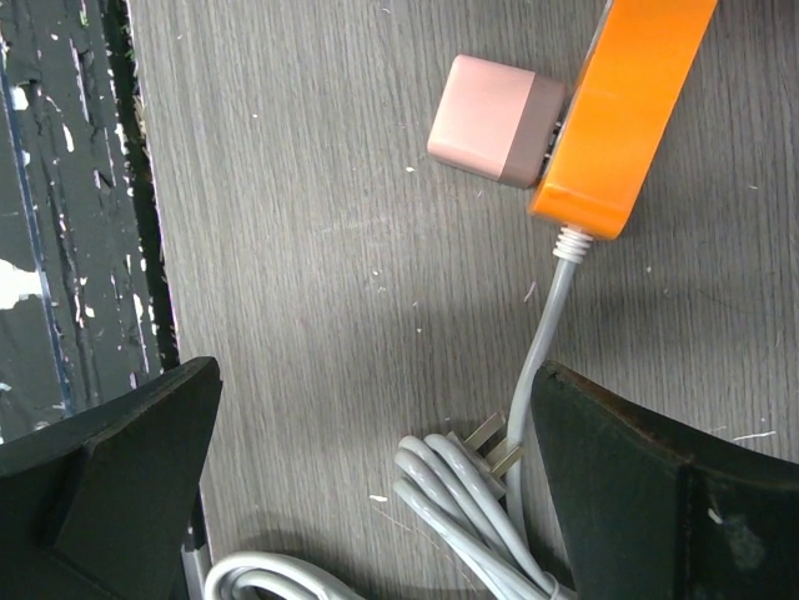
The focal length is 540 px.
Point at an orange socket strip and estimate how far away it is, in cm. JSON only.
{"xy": [643, 50], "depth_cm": 17.6}
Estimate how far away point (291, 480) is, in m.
0.274
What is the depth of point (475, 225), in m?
0.241
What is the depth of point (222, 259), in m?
0.265
